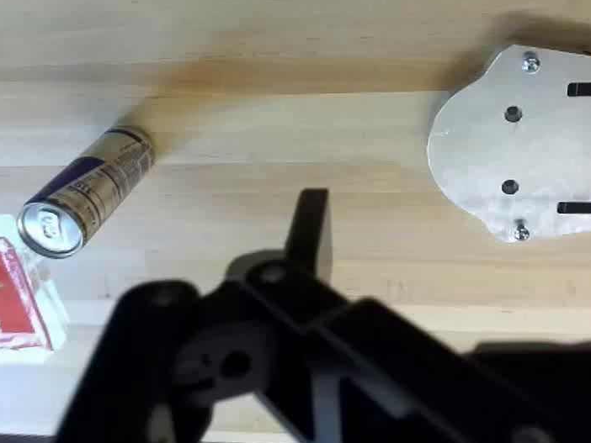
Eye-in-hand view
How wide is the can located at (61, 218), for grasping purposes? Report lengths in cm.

5.1 cm wide.

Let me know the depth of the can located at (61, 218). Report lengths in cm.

The depth is 45.5 cm.

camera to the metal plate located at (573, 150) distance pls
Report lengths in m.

The camera is 0.522 m from the metal plate located at (573, 150).

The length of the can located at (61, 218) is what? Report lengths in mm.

I'd put the can located at (61, 218) at 138 mm.

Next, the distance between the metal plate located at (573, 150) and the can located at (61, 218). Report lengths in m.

I'd say 0.407 m.

